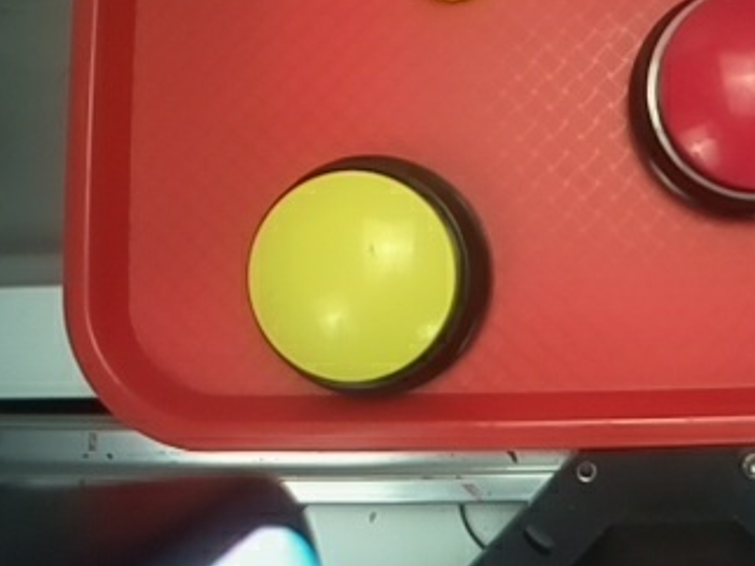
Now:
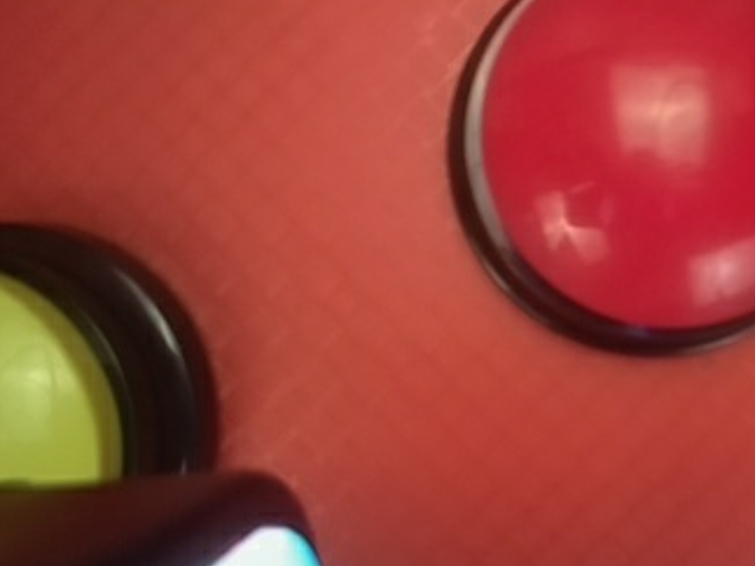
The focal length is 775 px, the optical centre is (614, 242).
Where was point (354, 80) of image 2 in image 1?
[566, 71]
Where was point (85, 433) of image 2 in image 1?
[448, 261]
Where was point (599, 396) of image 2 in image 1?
[717, 250]
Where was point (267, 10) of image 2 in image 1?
[514, 32]
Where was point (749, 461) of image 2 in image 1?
out of view
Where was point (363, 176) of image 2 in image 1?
[574, 126]
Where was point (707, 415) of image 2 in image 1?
out of view
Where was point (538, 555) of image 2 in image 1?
[685, 346]
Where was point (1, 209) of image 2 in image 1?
[358, 152]
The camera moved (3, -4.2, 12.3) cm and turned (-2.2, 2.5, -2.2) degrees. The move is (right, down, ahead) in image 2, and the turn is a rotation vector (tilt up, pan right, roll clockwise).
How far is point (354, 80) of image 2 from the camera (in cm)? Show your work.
In image 1: (566, 71)
Lens distortion: small
With the camera's turn undone = (566, 71) rotated by (2.2, -2.5, 2.2) degrees = (539, 36)
Disparity in x = 539 − 354 = 185 px
Pixels from centre = 539 − 614 = -75 px
Depth = (focal length × move right − pixels from centre × move ahead) ÷ disparity = (775 × 3 − (-75) × 12.3) ÷ 185 = (2325 − (-922.5)) ÷ 185 = 3247.5 ÷ 185 = 17.6 cm
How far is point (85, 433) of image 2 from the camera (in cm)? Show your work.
In image 1: (448, 261)
Lens distortion: too large to triangulate
Estimated depth ≈ 13.7 cm
